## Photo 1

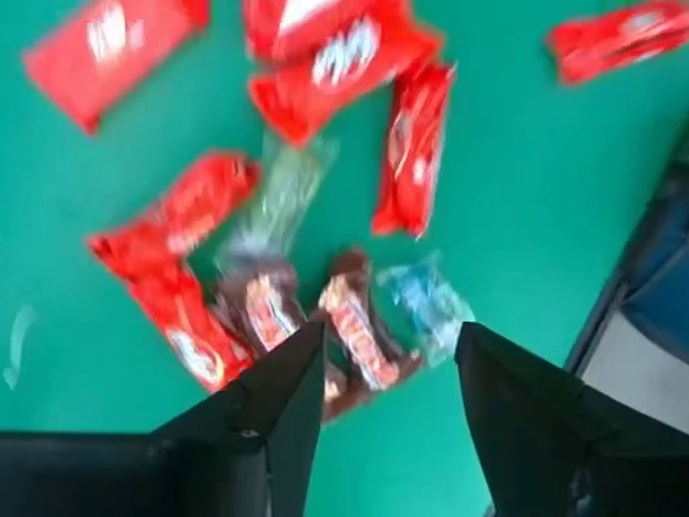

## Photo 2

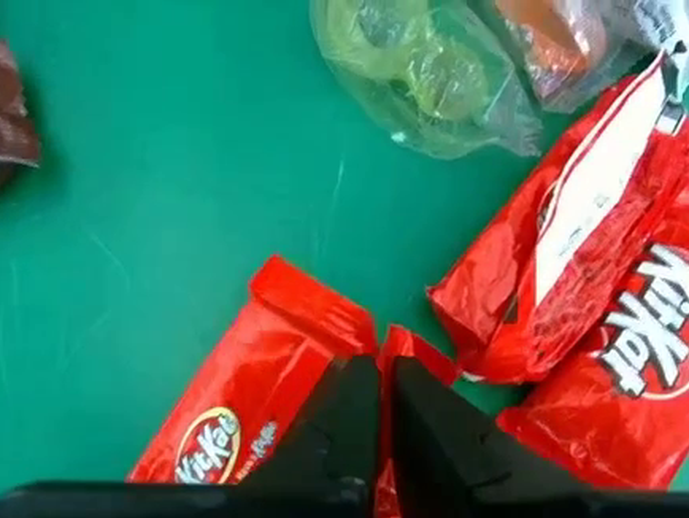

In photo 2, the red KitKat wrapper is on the right.
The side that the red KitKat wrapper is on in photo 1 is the left.
